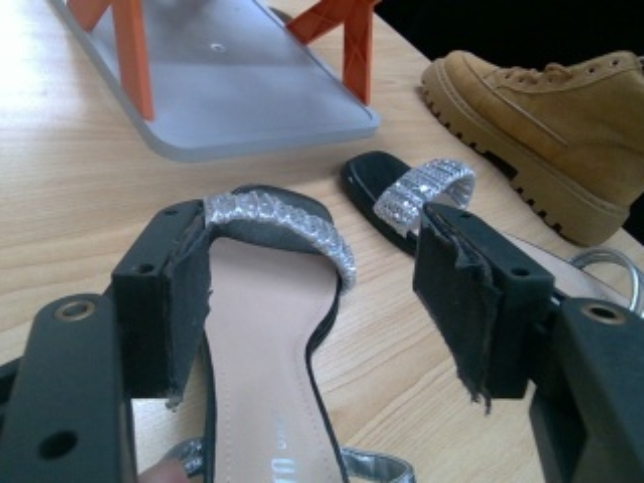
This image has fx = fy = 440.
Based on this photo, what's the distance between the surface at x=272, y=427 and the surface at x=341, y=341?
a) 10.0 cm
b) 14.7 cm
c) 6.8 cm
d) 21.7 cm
a
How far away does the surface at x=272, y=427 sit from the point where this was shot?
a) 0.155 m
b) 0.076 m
a
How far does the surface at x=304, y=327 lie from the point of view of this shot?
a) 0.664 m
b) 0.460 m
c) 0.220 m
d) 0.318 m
c
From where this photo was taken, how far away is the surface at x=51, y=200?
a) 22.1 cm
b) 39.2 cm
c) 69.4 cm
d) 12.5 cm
a
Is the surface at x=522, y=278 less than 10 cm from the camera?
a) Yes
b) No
a
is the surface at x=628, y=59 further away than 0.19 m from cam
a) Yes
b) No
a
